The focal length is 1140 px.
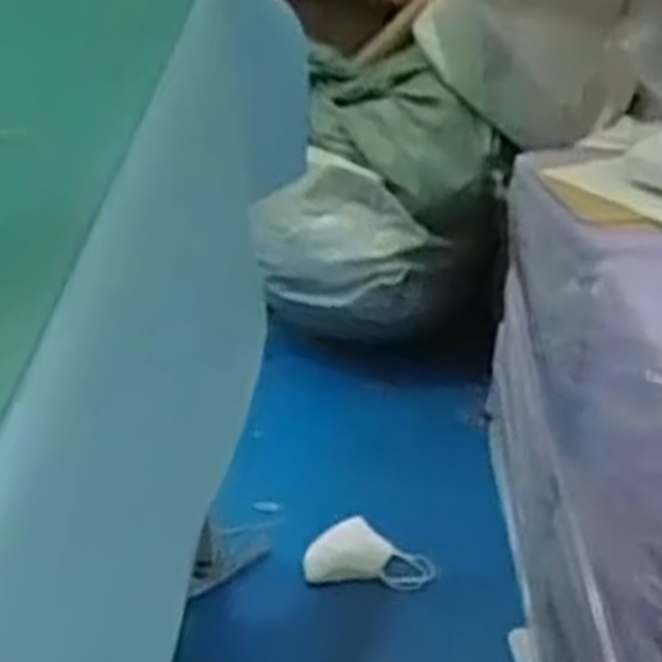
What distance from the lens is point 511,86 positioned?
59.34 inches

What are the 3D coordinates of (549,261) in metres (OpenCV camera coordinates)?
(0.236, -0.074, 1.213)

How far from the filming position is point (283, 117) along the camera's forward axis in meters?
1.270

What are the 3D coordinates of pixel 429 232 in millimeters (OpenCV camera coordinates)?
(140, -138, 1604)

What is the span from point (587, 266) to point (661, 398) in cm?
28.6

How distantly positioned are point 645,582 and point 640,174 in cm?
50.9

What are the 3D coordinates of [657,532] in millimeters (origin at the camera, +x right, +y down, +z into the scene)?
(274, 169, 927)

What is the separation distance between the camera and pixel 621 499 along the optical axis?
0.984m

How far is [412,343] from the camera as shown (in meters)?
1.761

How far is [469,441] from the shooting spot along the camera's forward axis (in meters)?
1.661

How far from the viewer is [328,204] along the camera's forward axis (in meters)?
1.590

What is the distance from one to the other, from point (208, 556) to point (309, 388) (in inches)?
14.68

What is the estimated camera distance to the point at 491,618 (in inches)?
53.60

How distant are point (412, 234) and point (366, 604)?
53.0 centimetres

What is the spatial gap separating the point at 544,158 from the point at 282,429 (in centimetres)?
56.0

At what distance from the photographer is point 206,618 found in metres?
1.303

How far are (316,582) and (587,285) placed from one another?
0.529 m

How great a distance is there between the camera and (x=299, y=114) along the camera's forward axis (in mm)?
1335
